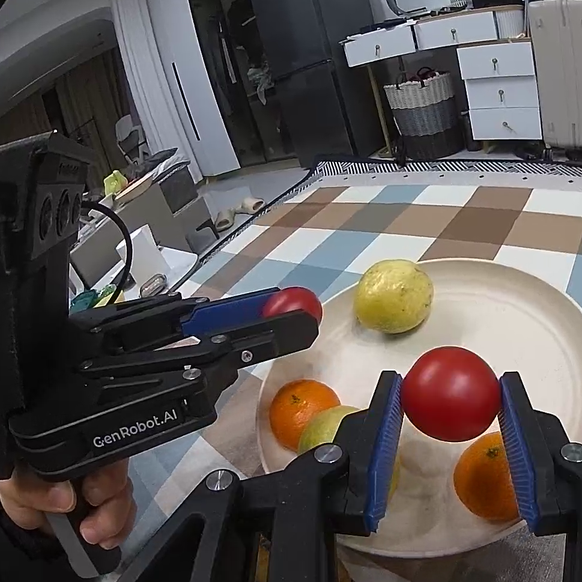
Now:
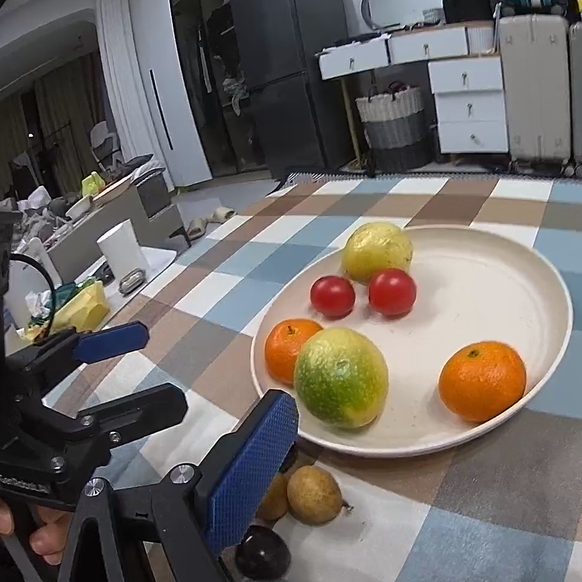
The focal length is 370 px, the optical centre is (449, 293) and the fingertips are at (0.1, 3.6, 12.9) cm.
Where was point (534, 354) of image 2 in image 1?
[566, 423]
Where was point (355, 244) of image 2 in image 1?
[366, 289]
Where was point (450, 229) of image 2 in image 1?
[475, 262]
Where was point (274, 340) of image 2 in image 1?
[278, 409]
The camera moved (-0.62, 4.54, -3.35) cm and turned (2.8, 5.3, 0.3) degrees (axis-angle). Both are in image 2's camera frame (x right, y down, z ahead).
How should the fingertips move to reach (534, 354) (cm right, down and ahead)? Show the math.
In image 1: (566, 423)
Lens distortion: too large to triangulate
Estimated depth ≈ 21.8 cm
Right of the camera ≈ 5.2 cm
Down from the camera ≈ 3.7 cm
From the fingertips = (right, down, depth) - fingertips = (5.2, 3.7, 21.8) - (0.1, 3.6, 12.9) = (5.1, 0.1, 8.9) cm
Between the fingers? no
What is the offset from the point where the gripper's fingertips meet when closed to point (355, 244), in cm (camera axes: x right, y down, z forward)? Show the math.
In image 1: (366, 289)
Lens distortion: small
With the camera's turn undone = (366, 289) rotated by (-2.8, -5.3, -0.3) degrees = (329, 308)
Shift in y = 308 - 244 = 64 px
Pixels from centre = 308 - 293 = 15 px
Depth = (focal length * move down - pixels from centre * move ahead) / shift = (370 * 4.54 - 15 * (-3.35)) / 64 = (1679.8 - (-50.25)) / 64 = 1730.05 / 64 = 27.0 cm
Right of the camera ≈ -7.0 cm
Down from the camera ≈ -3.7 cm
From the fingertips = (right, down, depth) - fingertips = (-7.0, -3.7, 27.0) - (0.1, 3.6, 12.9) = (-7.1, -7.3, 14.1) cm
Between the fingers? no
